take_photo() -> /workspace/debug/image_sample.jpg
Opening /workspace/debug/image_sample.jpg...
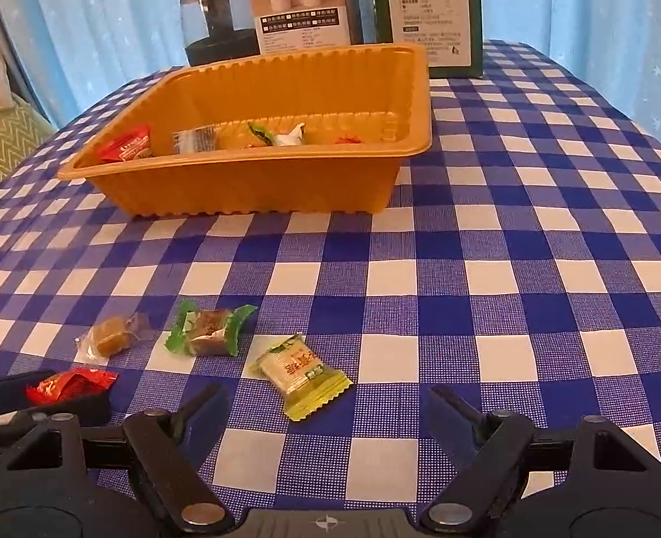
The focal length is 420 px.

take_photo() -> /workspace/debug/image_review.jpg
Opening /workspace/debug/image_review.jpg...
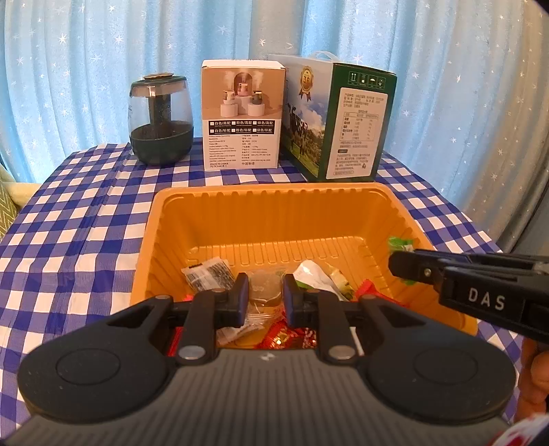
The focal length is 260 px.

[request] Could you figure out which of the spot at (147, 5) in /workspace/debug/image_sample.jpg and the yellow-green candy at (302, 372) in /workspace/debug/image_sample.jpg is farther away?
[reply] The spot at (147, 5) in /workspace/debug/image_sample.jpg
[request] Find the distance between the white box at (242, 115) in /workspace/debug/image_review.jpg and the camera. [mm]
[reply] 395 millimeters
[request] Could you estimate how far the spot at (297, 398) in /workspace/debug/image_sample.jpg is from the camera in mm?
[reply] 176 millimeters
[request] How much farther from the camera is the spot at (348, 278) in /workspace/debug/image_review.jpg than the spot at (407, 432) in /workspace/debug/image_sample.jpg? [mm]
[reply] 105 millimeters
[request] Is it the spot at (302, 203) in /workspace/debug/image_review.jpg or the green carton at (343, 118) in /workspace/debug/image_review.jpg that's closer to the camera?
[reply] The spot at (302, 203) in /workspace/debug/image_review.jpg
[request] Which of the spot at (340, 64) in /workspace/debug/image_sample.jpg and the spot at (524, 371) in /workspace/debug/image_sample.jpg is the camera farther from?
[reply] The spot at (340, 64) in /workspace/debug/image_sample.jpg
